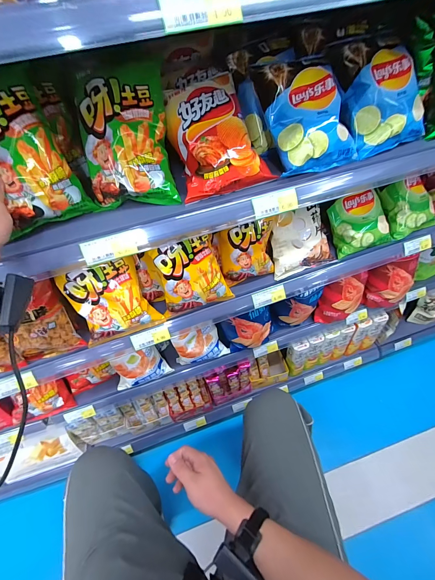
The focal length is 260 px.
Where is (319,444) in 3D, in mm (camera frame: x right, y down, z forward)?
(621, 935, 1601)

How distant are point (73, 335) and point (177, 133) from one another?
45.1cm

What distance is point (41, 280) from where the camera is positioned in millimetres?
492

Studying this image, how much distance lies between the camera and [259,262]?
599 mm

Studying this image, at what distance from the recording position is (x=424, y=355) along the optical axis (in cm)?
131.1

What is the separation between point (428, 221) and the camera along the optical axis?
2.273ft

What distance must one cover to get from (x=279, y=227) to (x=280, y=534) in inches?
22.24

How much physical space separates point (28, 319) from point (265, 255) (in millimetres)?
494

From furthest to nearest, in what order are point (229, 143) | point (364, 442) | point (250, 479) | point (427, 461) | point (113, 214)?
point (364, 442) → point (427, 461) → point (250, 479) → point (113, 214) → point (229, 143)

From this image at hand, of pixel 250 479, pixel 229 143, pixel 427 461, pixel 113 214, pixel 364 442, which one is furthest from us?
pixel 364 442

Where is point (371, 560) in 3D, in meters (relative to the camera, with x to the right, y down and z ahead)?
(0.669, 1.177, 1.149)

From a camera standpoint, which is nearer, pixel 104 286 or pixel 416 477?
pixel 104 286

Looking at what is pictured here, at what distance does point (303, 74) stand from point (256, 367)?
0.853m

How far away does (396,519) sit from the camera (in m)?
1.161

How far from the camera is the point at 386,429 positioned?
60.97 inches

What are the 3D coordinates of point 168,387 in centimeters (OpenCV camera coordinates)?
(-17.3, 34.3, 93.6)

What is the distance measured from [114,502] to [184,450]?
16.1cm

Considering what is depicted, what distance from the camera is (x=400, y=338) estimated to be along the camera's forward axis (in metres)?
1.158

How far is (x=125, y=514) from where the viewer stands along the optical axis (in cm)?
49.8

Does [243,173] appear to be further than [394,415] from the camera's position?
No

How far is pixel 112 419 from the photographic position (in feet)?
2.946

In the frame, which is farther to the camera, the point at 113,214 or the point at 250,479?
the point at 250,479

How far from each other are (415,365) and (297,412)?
1.128m
